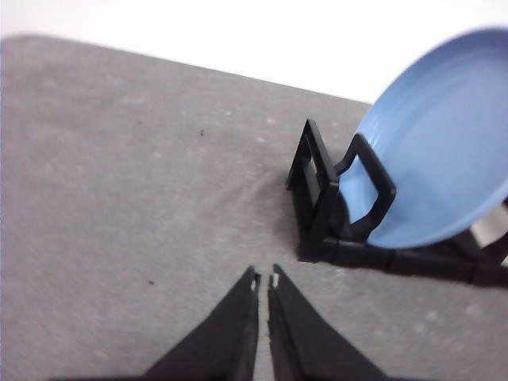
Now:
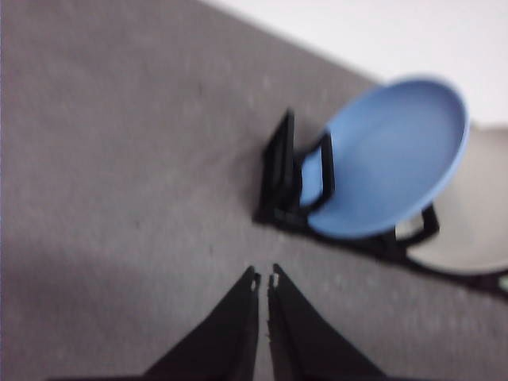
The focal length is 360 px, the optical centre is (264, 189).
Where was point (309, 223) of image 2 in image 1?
[371, 244]
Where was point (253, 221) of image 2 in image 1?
[299, 258]
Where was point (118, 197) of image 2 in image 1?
[121, 253]
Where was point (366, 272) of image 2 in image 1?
[461, 298]
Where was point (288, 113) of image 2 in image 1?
[309, 124]
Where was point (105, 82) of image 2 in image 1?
[95, 140]
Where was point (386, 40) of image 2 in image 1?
[382, 66]
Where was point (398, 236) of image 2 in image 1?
[483, 245]
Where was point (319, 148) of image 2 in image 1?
[355, 159]
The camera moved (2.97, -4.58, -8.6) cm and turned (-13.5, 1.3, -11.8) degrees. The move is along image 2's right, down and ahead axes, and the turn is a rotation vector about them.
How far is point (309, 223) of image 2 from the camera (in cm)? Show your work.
Same point in image 1: (371, 244)
Lens distortion: small
Without the rotation = (371, 244) rotated by (13.5, -1.3, 11.8) degrees = (356, 179)
Shift in x = 356 - 309 = 47 px
Pixels from centre = 356 - 264 = 92 px
Depth = (focal length × move right - pixels from centre × move ahead) / shift = (360 × 2.97 - 92 × (-8.6)) / 47 = (1069.2 - (-791.2)) / 47 = 1860.4 / 47 = 39.6 cm
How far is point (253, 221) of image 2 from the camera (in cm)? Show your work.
Same point in image 1: (299, 258)
Lens distortion: small
Without the rotation = (299, 258) rotated by (13.5, -1.3, 11.8) degrees = (284, 178)
Shift in y = 178 - 221 = -43 px
Pixels from centre = 178 - 189 = -11 px
Depth = (focal length × move down - pixels from centre × move ahead) / shift = (360 × (-4.58) - (-11) × (-8.6)) / (-43) = (-1648.8 - 94.6) / (-43) = -1743.4 / (-43) = 40.5 cm
